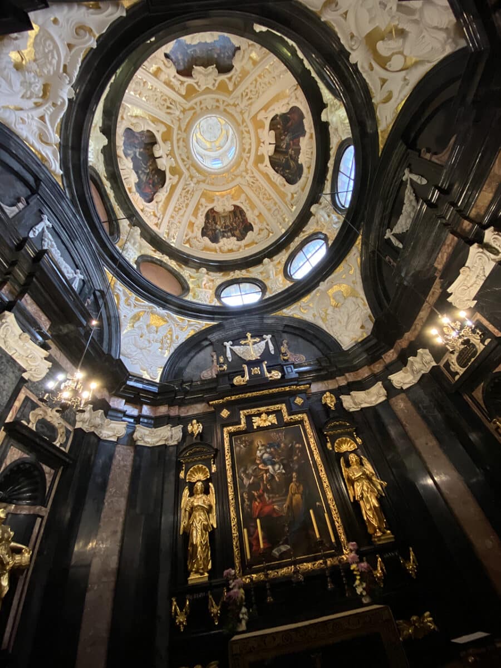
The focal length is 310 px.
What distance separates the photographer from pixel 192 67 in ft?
40.1

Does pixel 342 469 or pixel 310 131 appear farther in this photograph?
pixel 310 131

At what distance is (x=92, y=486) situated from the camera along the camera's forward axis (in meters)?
7.56

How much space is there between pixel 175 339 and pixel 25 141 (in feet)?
23.9

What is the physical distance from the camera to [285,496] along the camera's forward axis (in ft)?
27.5

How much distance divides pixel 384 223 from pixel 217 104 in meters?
9.52

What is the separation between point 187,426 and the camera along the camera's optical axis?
1027 centimetres

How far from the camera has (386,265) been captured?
967 cm

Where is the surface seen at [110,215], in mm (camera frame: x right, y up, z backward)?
(-4965, 4215, -11164)

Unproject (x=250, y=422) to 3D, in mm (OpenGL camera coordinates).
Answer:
(9, -2820, -10062)

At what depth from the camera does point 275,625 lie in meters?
6.57

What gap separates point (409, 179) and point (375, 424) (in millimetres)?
6699

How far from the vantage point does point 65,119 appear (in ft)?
26.1

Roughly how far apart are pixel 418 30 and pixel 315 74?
15.2 ft

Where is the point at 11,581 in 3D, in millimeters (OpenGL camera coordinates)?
(-4100, -4253, -5398)

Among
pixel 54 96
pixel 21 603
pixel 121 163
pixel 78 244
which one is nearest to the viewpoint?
pixel 21 603

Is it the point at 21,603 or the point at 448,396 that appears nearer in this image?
the point at 21,603

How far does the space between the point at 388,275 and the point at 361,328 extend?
84.0 inches

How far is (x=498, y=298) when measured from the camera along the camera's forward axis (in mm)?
5867

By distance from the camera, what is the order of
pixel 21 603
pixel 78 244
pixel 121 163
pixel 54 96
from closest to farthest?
pixel 21 603
pixel 54 96
pixel 78 244
pixel 121 163

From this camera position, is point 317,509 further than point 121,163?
No

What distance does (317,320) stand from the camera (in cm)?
1257

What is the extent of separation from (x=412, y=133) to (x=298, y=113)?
6.32 meters
